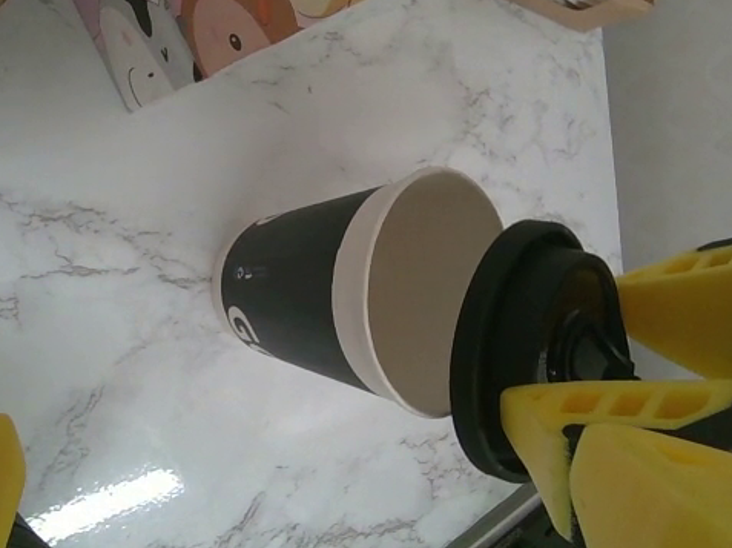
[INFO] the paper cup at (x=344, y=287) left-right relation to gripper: Right
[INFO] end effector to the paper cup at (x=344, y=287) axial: 9.7 centimetres
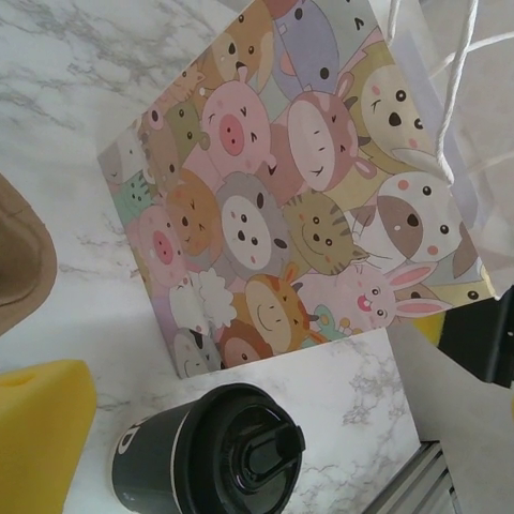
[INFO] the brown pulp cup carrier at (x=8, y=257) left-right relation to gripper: Left
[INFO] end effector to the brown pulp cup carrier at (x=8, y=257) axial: 13.0 centimetres
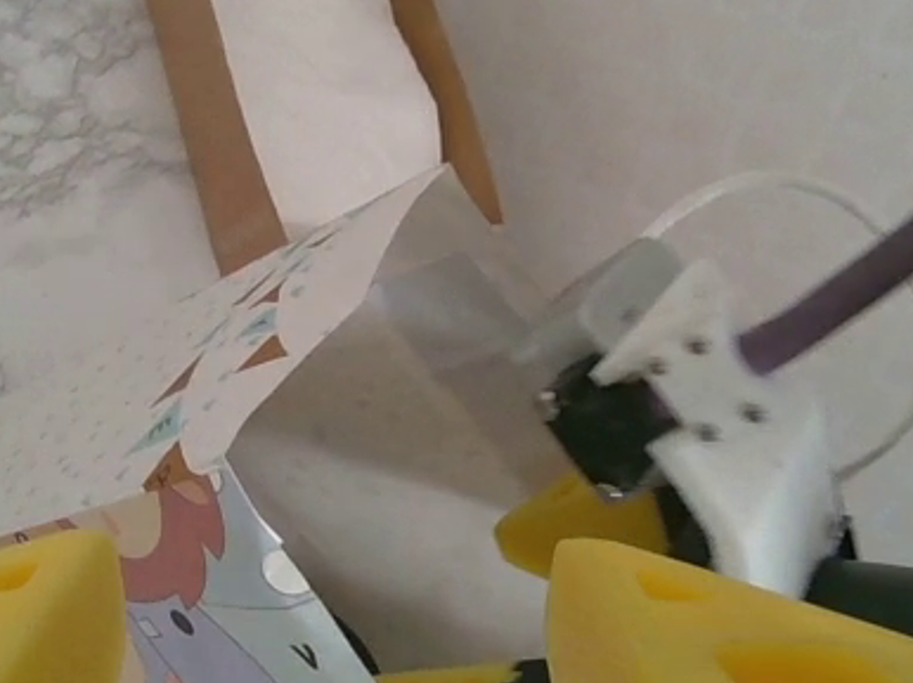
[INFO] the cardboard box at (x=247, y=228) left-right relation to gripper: Left
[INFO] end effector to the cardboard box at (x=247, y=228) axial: 38.8 centimetres
